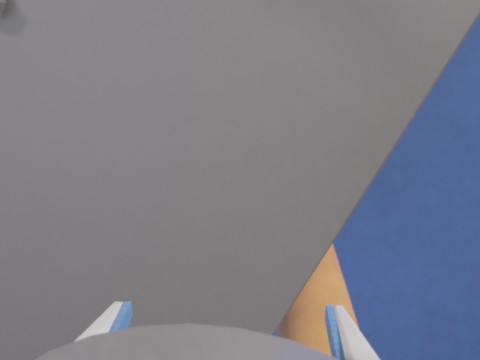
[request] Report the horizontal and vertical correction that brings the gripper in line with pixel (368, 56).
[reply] Right by 0.065 m / up by 0.053 m.
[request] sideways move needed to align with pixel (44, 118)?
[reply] Left by 0.118 m.
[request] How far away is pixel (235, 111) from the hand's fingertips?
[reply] 0.145 m.
